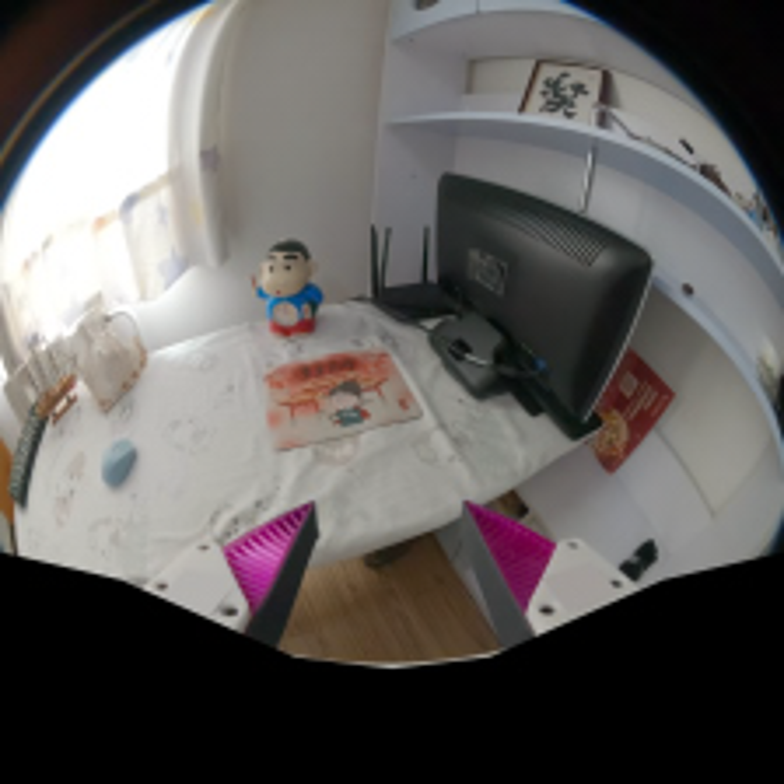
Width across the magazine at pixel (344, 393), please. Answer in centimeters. 25.5
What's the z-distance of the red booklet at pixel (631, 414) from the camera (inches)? 21.0
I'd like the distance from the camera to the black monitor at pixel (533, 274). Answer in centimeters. 41.2
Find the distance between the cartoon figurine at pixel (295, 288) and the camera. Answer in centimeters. 58.1
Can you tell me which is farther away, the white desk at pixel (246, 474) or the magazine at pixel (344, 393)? magazine
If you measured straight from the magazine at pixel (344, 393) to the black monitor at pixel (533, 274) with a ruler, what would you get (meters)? 0.385
